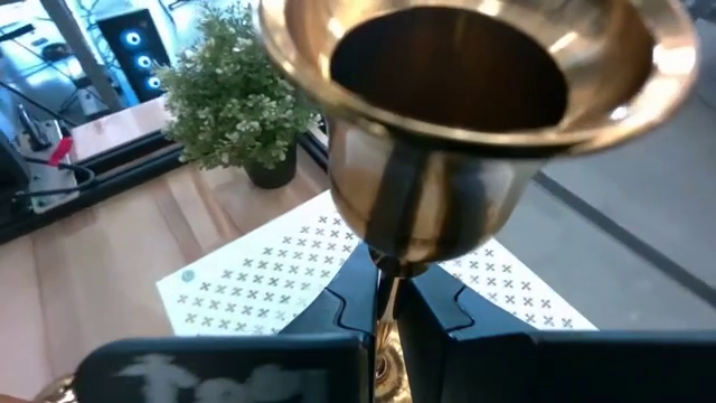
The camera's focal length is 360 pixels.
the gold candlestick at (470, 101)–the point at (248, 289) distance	20.6 centimeters.
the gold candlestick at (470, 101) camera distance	8.6 centimeters.
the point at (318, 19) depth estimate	7.1 centimeters.
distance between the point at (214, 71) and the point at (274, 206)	18.6 centimeters.
